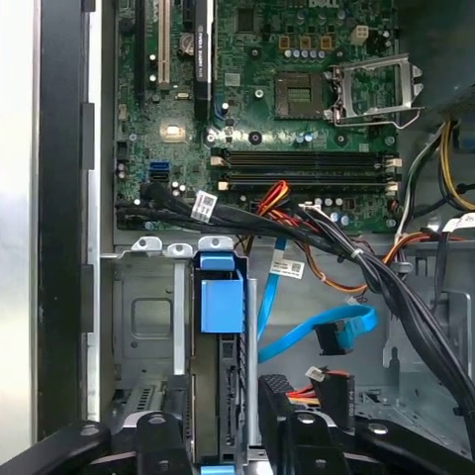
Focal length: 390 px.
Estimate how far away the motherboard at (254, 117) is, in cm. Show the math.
Real span ≈ 22.4 cm
Edge pixels: (116, 117), (382, 117)
Apparent span = 382 − 116 = 266 px
Distance from the camera = focal length × real span ÷ apparent span = 390 × 22.4 ÷ 266 = 32.8 cm
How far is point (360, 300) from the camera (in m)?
0.35
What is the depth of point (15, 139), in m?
0.35
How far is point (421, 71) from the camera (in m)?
0.31
